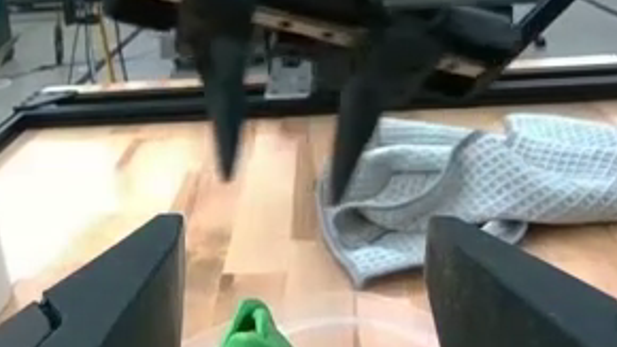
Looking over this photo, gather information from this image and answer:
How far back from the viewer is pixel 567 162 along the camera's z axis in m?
0.610

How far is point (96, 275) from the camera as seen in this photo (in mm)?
81

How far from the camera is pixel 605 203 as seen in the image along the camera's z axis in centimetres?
56.5

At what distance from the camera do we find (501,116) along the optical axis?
0.816 meters

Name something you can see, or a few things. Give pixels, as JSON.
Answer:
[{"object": "table", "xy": [196, 224]}]

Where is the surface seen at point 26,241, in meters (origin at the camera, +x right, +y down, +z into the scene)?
(-0.241, 0.058, 0.573)

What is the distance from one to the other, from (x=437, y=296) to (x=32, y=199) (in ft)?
2.015

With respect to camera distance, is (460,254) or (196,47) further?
(196,47)

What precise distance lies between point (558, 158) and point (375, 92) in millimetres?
370

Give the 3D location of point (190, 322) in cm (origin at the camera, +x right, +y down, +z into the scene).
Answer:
(-8.1, 10.0, 46.7)

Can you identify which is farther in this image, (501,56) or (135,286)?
(501,56)

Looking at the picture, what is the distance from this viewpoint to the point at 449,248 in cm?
9.8

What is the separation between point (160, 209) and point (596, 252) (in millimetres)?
355

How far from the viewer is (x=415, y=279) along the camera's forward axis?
0.501m

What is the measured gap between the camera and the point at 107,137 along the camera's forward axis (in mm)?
795

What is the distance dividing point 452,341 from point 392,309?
356 mm

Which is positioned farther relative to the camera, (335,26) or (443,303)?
(335,26)

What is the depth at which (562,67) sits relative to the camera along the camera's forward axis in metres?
0.916
